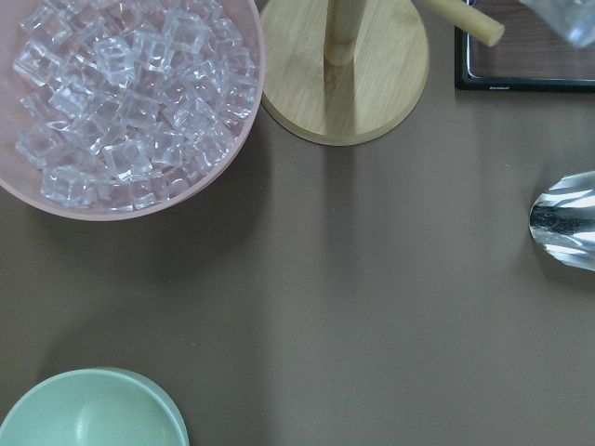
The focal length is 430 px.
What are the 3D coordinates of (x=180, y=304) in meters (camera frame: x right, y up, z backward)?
(-0.097, -0.068, -0.356)

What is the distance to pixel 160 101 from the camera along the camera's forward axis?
0.32 m

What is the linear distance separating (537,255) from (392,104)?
17.4cm

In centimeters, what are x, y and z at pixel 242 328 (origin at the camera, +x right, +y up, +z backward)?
(-4.7, -8.8, -35.4)

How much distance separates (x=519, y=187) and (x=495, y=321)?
0.11m

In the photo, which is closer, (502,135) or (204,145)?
(204,145)

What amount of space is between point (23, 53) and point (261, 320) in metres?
0.27

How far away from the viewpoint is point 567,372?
352 millimetres

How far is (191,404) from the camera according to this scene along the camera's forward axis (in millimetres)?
351

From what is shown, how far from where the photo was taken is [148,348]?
1.161 ft

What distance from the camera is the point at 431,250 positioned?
0.36m

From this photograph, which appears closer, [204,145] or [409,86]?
[204,145]

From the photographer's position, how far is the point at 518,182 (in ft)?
1.19

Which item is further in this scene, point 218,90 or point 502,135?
point 502,135

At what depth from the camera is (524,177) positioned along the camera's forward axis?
0.36 meters

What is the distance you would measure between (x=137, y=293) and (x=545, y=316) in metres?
0.34

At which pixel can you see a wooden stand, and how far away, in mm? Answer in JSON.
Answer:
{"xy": [344, 69], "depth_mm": 356}

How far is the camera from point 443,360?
1.158 ft
